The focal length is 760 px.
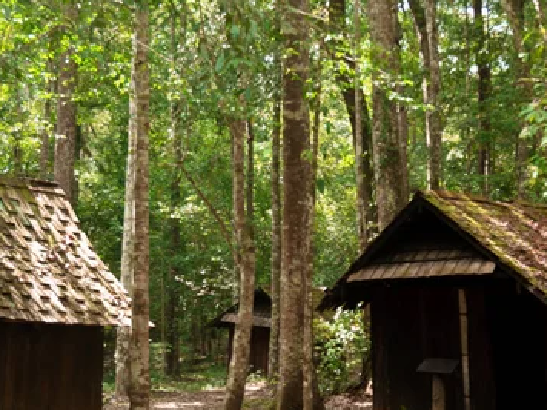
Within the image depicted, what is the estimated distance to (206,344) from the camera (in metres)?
47.6

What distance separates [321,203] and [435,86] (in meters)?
19.3

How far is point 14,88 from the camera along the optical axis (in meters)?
21.4

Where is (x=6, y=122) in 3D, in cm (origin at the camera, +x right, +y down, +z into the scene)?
(-825, -256, 2417)

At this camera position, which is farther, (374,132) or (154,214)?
(154,214)

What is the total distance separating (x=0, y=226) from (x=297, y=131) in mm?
5970

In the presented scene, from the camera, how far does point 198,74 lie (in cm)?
1035

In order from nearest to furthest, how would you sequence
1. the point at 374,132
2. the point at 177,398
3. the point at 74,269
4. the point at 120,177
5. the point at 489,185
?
the point at 74,269 → the point at 374,132 → the point at 177,398 → the point at 489,185 → the point at 120,177

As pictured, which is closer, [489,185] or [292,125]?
[292,125]

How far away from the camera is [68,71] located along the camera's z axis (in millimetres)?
22454

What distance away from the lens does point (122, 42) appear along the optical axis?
62.7 feet

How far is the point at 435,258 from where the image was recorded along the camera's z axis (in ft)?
49.0

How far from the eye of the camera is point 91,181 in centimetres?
3195

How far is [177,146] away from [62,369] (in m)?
15.1

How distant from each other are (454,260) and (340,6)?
999cm

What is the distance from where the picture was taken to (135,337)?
36.7 ft

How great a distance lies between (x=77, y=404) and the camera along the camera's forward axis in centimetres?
1159

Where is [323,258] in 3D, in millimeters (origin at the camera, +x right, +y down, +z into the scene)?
(2675, 2877, 40364)

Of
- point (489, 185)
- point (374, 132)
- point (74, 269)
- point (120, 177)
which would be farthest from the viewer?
point (120, 177)

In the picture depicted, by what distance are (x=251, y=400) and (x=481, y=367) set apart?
7.44m

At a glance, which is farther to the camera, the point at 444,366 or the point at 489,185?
the point at 489,185

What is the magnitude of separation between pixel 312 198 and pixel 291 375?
11.7ft

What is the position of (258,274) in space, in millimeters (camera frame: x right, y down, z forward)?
(-733, 3517, 38505)
